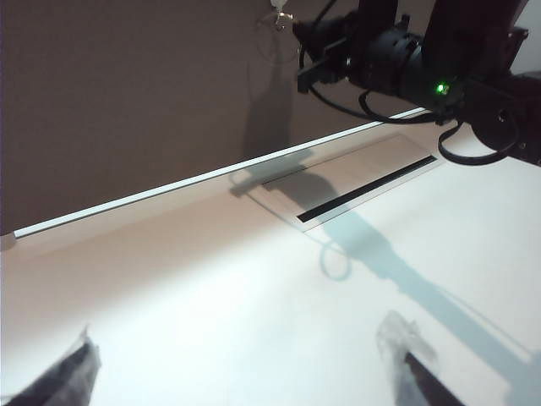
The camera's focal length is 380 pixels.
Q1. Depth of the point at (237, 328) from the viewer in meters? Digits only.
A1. 0.388

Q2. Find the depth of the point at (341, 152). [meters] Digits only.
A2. 0.693

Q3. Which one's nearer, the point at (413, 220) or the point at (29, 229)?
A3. point at (29, 229)

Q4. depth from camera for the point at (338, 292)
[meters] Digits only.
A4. 0.451

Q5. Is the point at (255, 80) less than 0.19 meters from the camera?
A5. no

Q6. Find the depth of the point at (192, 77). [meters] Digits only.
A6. 0.420

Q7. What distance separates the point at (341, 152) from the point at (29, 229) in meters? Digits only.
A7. 0.487

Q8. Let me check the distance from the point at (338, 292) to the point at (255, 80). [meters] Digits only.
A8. 0.279

